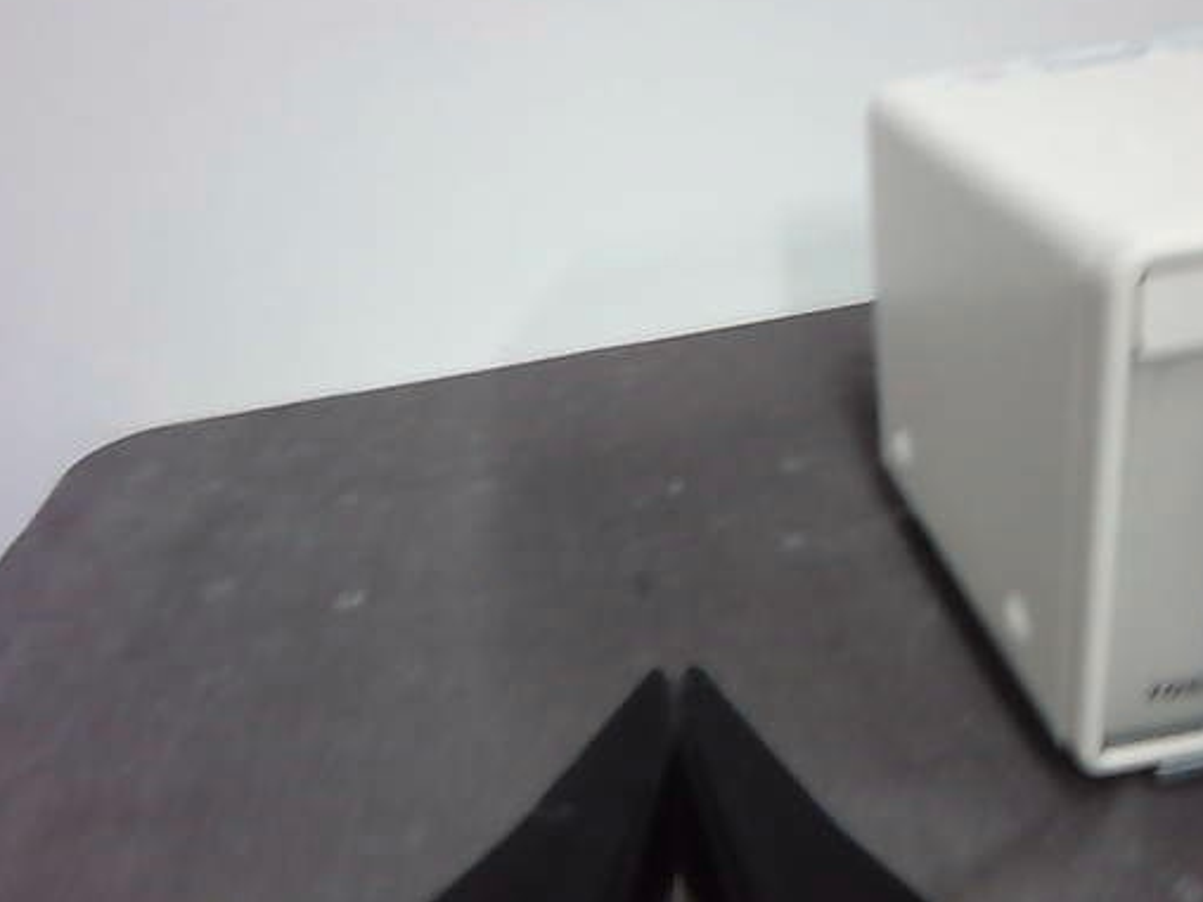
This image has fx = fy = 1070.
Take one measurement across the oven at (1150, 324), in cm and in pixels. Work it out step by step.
Actual size ≈ 26.5 cm
Endpoints: (1141, 52), (1166, 774)
Size in the image = √((1166 - 1141)² + (774 - 52)²) = 722 px
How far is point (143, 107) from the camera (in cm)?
63.7
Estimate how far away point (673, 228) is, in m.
0.72
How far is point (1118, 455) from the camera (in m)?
0.28
